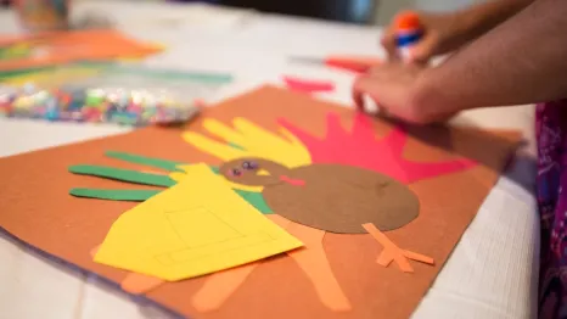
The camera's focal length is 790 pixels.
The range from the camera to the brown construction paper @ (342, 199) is 51 cm.
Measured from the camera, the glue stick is 74 cm away.
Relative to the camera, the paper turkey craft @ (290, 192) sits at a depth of 52 cm.
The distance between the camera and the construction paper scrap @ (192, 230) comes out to 46 cm.
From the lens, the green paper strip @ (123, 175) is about 52 cm away.
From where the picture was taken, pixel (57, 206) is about 48 cm away.
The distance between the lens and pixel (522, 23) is 52 cm.
